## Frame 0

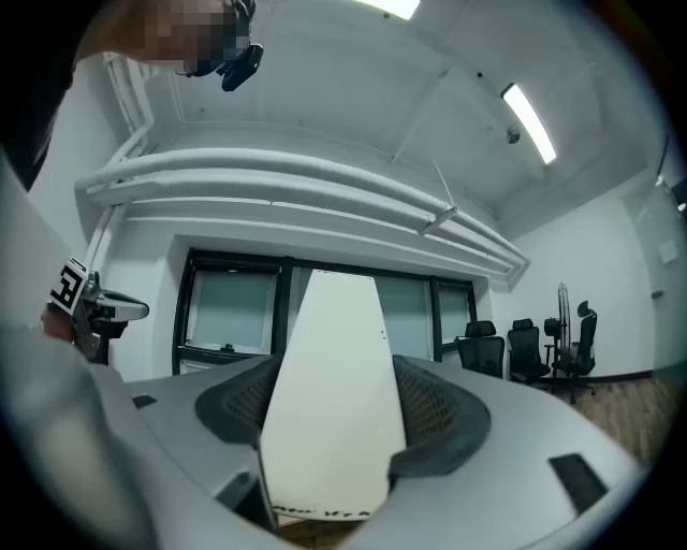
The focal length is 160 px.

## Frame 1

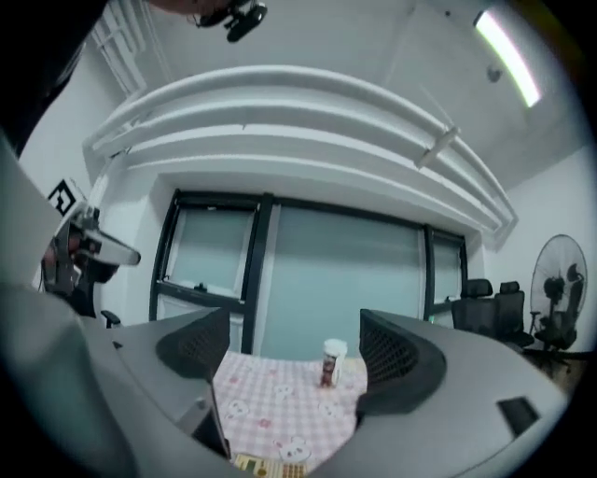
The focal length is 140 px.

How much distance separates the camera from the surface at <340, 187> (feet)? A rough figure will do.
3 ft
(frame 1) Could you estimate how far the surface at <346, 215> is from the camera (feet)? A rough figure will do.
4 ft
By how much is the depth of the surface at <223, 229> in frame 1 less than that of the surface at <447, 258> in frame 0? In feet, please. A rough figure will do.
2 ft
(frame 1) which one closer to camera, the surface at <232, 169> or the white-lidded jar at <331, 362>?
the white-lidded jar at <331, 362>
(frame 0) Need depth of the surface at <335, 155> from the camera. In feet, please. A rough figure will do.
5 ft
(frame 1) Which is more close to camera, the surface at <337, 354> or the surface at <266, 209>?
the surface at <337, 354>
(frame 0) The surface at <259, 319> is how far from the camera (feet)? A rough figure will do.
4 ft
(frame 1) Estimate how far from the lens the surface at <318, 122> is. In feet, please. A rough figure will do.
2 ft
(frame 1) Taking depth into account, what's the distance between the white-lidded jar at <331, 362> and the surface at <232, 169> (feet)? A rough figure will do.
4 ft
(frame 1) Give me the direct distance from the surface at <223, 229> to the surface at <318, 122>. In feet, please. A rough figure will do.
3 ft
